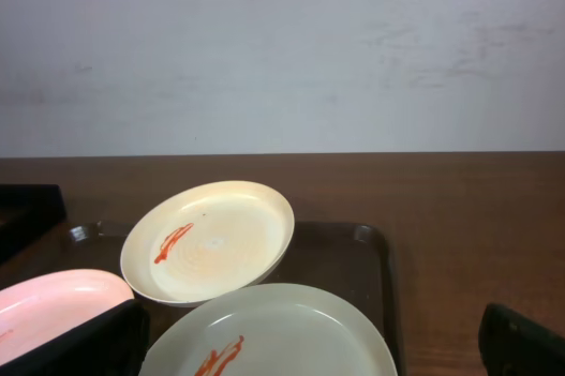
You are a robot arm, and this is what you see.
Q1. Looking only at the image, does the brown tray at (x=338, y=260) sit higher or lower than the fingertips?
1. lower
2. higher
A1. 2

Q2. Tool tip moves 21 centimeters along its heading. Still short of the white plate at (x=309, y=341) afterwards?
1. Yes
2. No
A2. 2

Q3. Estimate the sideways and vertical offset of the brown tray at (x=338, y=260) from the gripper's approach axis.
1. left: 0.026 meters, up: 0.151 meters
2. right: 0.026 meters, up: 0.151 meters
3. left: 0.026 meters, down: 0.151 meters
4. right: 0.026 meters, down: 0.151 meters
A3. 4

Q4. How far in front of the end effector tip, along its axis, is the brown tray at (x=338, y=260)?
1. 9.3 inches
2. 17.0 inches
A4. 1

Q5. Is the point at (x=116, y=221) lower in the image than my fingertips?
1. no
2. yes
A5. 1

